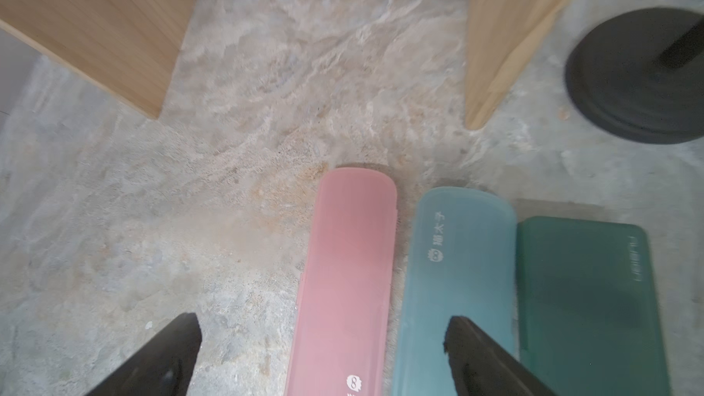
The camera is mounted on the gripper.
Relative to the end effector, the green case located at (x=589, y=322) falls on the right.
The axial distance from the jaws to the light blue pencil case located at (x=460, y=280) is 3.4 inches.
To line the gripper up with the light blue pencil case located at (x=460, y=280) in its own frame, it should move 4.2 inches right and 2.8 inches down.
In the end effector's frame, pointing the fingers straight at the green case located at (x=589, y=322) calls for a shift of 7.2 inches right and 2.9 inches down.
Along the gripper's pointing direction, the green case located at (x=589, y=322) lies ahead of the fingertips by 2.2 inches.
